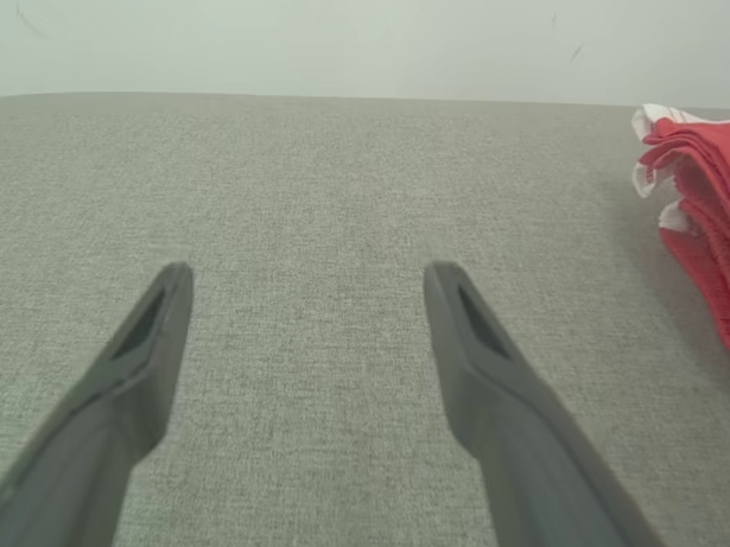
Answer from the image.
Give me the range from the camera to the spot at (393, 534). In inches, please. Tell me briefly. Measured from the camera, the spot at (393, 534) is 7 inches away.
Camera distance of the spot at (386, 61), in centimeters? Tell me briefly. The range from the camera to the spot at (386, 61) is 63 centimeters.
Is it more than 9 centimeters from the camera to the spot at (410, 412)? Yes.
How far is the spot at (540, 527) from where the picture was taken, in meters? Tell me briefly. The camera sees the spot at (540, 527) at a depth of 0.07 meters.
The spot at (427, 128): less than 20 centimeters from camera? No.
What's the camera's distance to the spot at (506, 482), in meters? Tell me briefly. Along the camera's viewing axis, the spot at (506, 482) is 0.08 meters out.
